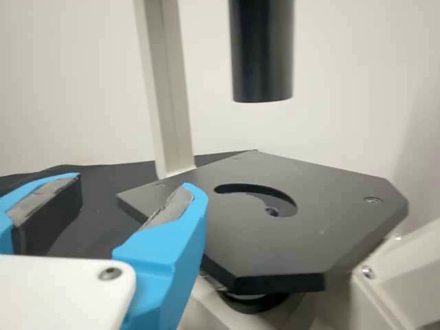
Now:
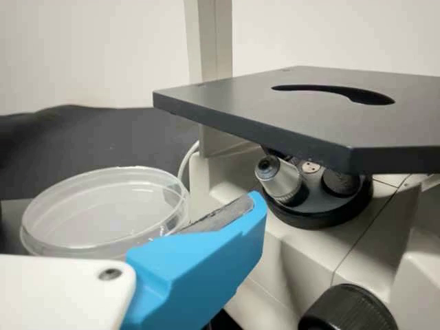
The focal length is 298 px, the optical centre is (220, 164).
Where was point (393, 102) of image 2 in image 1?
[296, 212]
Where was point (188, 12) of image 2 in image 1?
[153, 118]
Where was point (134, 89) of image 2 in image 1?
[126, 147]
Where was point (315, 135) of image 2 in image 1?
[217, 257]
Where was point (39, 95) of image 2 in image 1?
[37, 156]
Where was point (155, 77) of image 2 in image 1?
[146, 135]
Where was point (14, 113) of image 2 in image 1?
[13, 173]
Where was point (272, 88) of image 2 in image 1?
[215, 189]
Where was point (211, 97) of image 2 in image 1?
[161, 203]
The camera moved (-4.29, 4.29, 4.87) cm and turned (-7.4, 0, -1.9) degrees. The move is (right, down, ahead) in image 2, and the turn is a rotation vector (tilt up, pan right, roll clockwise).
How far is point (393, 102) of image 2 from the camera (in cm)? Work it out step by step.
Match in image 1: (296, 212)
Lens distortion: small
Corrected for the turn = (296, 212) rotated by (7.4, 0, 1.9) degrees = (294, 176)
Shift in x = 294 - 393 = -99 px
Pixels from centre = 294 - 220 = 74 px
Depth = (focal length × move right - pixels from centre × move ahead) / shift = (298 × (-4.29) - 74 × 4.87) / (-99) = (-1278.42 - 360.38) / (-99) = -1638.8 / (-99) = 16.6 cm
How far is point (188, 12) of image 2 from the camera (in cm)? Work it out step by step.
Match in image 1: (153, 118)
Lens distortion: small
Corrected for the turn = (153, 118) rotated by (7.4, 0, 1.9) degrees = (153, 75)
Shift in y = 75 - 12 = 63 px
Pixels from centre = 75 - 164 = -89 px
Depth = (focal length × move down - pixels from centre × move ahead) / shift = (298 × 4.29 - (-89) × 4.87) / 63 = (1278.42 - (-433.43)) / 63 = 1711.85 / 63 = 27.2 cm
